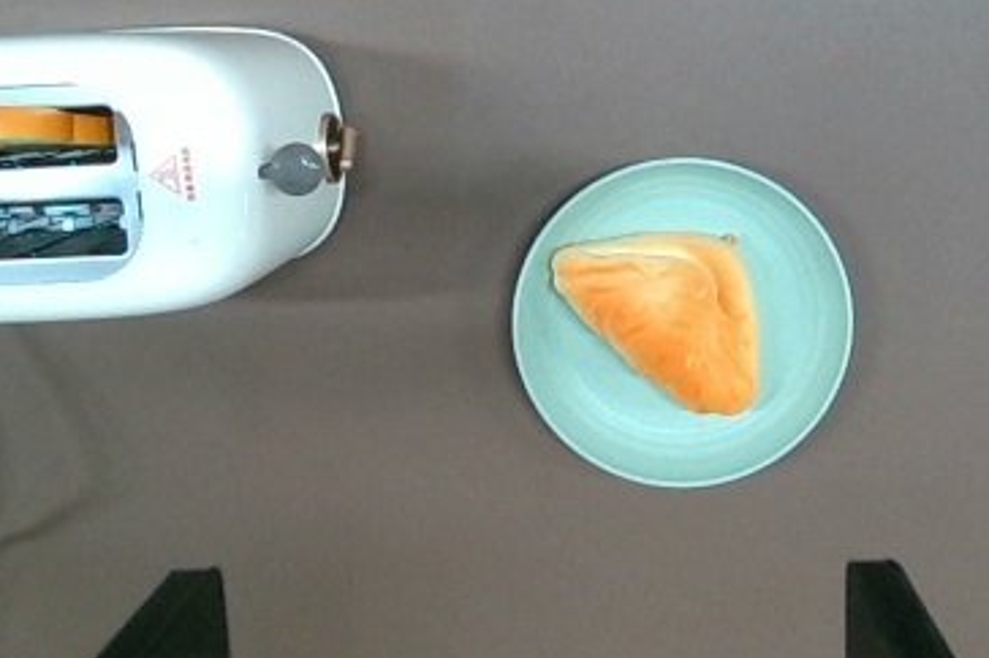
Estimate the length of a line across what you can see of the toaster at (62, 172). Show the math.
True size ≈ 12.8 cm
Edge pixels: (54, 37), (72, 319)
Size in pixels = sqrt((72 - 54)^2 + (319 - 37)^2) = 283 px
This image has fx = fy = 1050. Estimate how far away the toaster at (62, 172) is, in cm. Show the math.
Depth = focal length * true size / size in pixels = 1050 * 12.8 / 283 = 47.5 cm
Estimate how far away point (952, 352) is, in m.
0.640
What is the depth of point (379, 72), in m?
0.619
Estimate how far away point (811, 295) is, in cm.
62.6
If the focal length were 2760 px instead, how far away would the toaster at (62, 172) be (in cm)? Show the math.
Depth = focal length * true size / size in pixels = 2760 * 12.8 / 283 = 124.8 cm
